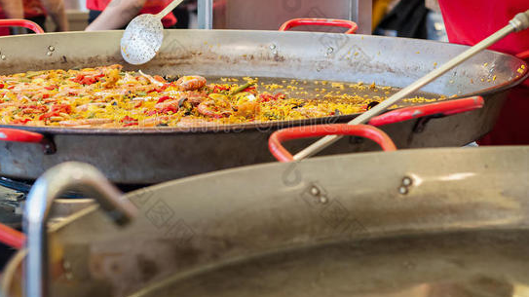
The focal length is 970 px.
d(pixel x=153, y=252, the red rubber grip on handle located at x=322, y=132) (m): 0.36
distance pixel x=55, y=140 to pixel x=92, y=84 (m): 0.64
nearest to cam (pixel x=153, y=252|the red rubber grip on handle located at x=322, y=132): pixel x=153, y=252
pixel x=55, y=140 distance to camera (m): 1.59
